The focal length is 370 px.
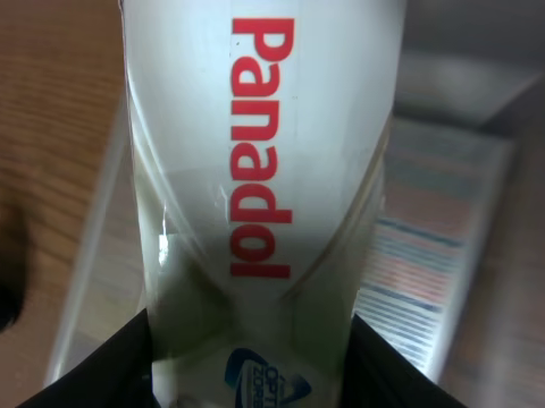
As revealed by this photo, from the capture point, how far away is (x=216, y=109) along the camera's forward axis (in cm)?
6.1

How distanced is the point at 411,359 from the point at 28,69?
0.952 feet

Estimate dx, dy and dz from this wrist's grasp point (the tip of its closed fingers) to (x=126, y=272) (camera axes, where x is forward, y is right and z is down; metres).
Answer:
(0.117, -0.079, 0.006)

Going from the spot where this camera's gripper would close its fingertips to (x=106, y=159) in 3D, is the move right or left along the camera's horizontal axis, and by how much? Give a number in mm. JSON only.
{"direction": "left", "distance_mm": 96}

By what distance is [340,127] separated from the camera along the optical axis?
0.06 m

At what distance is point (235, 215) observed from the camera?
66 mm

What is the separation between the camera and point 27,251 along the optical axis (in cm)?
22.7

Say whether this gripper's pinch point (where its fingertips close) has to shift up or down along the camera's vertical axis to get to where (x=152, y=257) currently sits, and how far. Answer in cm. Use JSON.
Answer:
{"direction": "up", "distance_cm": 2.4}

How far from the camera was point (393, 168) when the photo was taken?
186 mm

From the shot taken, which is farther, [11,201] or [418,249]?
[11,201]

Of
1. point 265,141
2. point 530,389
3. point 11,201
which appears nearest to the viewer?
point 265,141

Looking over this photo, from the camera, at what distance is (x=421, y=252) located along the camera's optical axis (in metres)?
0.18

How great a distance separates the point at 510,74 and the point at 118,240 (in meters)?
0.22

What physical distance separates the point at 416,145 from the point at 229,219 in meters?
0.14

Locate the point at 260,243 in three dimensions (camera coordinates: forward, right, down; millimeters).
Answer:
(67, -2, 7)

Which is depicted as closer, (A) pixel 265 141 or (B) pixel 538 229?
(A) pixel 265 141

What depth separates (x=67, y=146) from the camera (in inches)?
8.92

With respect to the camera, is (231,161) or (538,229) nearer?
(231,161)

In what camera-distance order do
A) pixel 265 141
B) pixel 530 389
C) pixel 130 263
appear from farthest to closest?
1. pixel 130 263
2. pixel 530 389
3. pixel 265 141

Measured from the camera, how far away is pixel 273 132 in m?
0.06

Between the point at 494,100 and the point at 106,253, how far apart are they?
0.22 m

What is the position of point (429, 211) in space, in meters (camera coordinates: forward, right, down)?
(0.181, 0.075, 0.003)

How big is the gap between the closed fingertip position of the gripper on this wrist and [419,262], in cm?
11.5

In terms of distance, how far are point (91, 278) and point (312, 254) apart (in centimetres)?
19.2

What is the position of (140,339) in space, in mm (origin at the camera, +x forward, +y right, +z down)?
(74, -27, 28)

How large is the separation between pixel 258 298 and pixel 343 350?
0.02 metres

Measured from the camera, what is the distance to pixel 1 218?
0.23 meters
